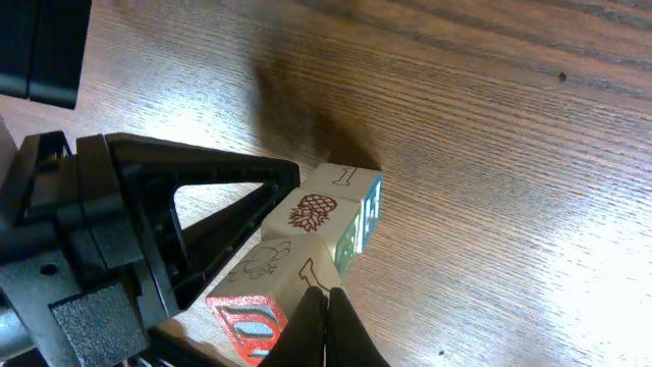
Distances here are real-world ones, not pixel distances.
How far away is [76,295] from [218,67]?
0.419 feet

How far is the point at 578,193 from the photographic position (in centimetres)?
13.2

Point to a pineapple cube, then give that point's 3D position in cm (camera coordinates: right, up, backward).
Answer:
(309, 213), at (-0.5, -1.2, -12.5)

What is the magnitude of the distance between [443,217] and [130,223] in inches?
5.16

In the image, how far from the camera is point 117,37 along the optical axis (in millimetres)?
194

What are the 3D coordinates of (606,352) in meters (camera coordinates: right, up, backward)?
(0.134, -0.080, -0.155)

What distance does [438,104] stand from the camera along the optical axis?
0.455 ft

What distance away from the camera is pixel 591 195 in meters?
0.130

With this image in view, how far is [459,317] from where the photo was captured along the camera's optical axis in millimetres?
181

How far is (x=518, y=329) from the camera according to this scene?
169mm

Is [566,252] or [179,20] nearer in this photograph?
[566,252]

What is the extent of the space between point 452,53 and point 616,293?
0.411ft

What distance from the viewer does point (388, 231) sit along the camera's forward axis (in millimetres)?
176

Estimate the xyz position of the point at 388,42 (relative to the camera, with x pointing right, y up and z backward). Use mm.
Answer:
(27, 58, -136)

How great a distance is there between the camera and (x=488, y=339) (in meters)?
0.179

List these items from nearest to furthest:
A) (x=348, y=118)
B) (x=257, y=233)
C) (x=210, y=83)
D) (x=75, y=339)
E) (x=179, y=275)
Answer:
1. (x=75, y=339)
2. (x=179, y=275)
3. (x=348, y=118)
4. (x=210, y=83)
5. (x=257, y=233)

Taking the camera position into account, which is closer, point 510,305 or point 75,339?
point 75,339

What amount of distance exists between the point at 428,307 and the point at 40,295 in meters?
0.173
